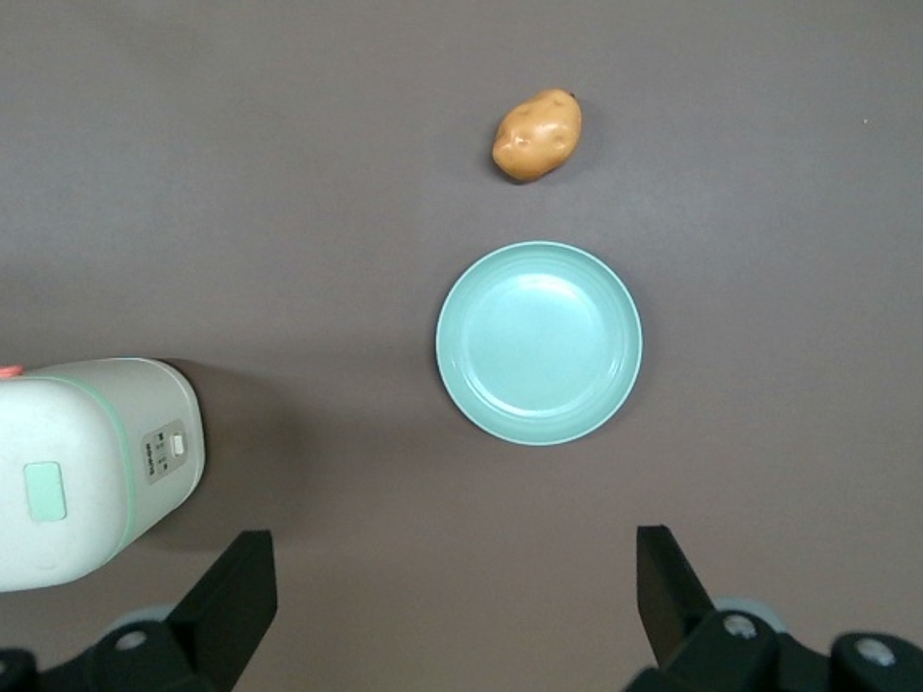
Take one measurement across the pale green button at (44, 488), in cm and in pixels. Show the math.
Physical span ≈ 4.2 cm
Endpoints: (41, 464), (49, 520)
Apparent span = √((49 - 41)² + (520 - 464)²) = 57 px
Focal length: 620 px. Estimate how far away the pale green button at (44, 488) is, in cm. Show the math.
Depth = focal length · physical span / apparent span = 620 · 4.2 / 57 = 45.7 cm
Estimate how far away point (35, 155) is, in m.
0.61
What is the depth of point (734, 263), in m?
0.60
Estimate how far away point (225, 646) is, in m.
0.11
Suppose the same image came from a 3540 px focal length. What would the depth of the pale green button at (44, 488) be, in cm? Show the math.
Depth = focal length · physical span / apparent span = 3540 · 4.2 / 57 = 260.8 cm
